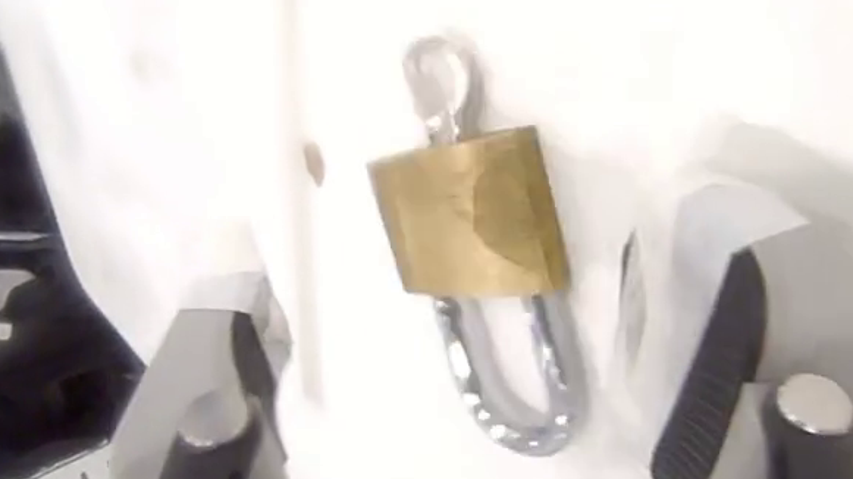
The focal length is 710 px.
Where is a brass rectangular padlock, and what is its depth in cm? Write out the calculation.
Pixel: (472, 219)
Edge pixels: (451, 143), (488, 296)
Span in the image = √((488 - 451)² + (296 - 143)²) = 157 px
Actual span ≈ 3.2 cm
Depth = focal length · actual span / span in the image = 710 · 3.2 / 157 = 14.5 cm
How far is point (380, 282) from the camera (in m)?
0.201
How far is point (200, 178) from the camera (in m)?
0.274
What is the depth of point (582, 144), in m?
0.130
